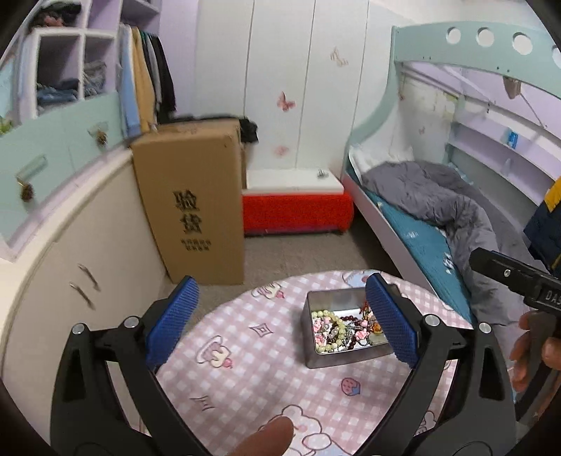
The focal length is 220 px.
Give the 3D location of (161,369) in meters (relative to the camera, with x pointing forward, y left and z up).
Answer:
(0.215, 0.171, -0.217)

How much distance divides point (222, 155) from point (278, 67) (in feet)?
2.849

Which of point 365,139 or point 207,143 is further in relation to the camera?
point 365,139

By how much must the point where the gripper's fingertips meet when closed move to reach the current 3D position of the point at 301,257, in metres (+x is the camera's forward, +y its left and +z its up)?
(1.280, -0.126, -0.232)

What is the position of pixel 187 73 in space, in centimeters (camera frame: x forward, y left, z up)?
(103.2, 58.3, 88.6)

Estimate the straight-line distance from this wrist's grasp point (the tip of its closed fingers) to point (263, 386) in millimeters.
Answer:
208

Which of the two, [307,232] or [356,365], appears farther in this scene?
[307,232]

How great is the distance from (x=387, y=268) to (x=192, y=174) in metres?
1.311

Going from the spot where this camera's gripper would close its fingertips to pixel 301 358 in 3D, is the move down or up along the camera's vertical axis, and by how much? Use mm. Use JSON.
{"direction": "down", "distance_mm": 164}

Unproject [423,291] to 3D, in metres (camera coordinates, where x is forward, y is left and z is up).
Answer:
(0.347, -0.282, -0.150)

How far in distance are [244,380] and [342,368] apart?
0.447 ft

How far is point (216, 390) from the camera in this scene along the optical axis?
0.205 meters

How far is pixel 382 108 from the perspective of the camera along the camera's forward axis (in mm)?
1378

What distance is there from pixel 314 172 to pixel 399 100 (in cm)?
93.2

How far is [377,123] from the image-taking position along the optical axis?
1.444m

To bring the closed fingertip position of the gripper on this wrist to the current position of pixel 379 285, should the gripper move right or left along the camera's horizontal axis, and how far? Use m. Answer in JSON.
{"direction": "right", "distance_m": 0.050}

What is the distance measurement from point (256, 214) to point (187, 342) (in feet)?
3.709

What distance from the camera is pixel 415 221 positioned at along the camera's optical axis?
41.66 inches

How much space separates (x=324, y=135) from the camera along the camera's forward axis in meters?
1.489

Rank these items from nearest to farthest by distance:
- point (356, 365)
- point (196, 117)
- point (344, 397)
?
point (344, 397) → point (356, 365) → point (196, 117)

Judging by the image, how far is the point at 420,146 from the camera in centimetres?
159.8

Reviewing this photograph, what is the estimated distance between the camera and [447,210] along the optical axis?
92.9 centimetres

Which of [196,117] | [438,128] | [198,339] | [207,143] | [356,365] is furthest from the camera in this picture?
[438,128]

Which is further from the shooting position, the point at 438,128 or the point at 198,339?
the point at 438,128

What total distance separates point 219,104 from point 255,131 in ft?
1.082

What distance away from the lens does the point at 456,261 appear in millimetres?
767

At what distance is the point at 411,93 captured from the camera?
1.315 m
